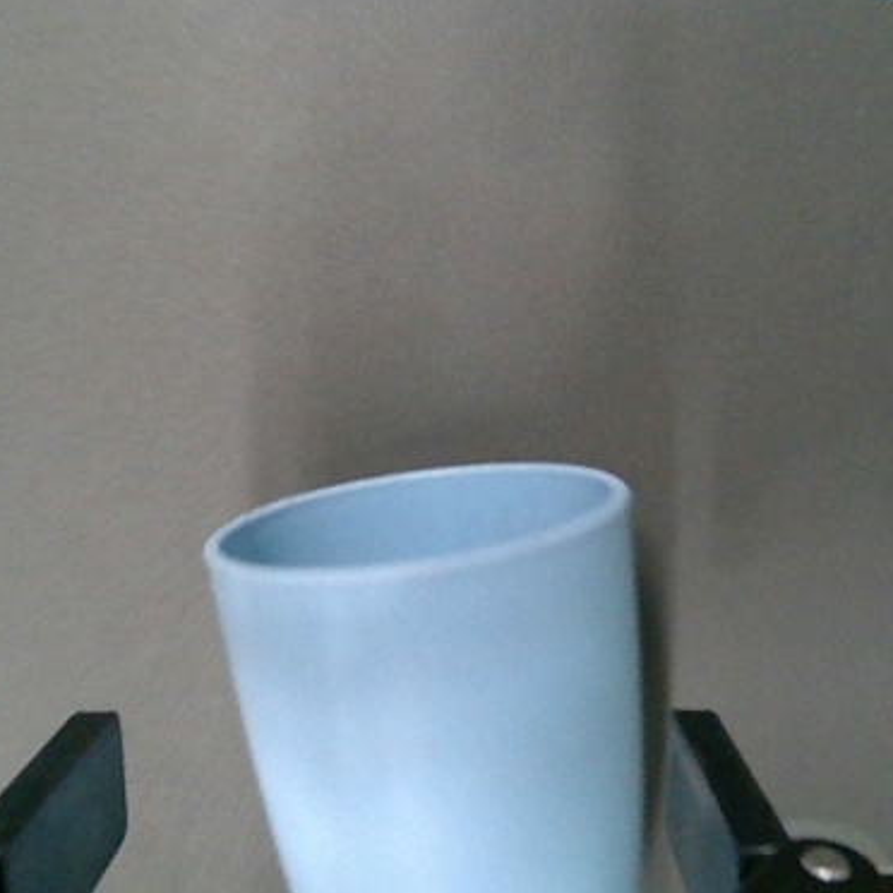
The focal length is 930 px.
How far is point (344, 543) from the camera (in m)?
0.201
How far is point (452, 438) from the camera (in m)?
0.213
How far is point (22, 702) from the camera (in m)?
0.217
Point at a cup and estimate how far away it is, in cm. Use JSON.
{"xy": [428, 627], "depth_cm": 15.0}
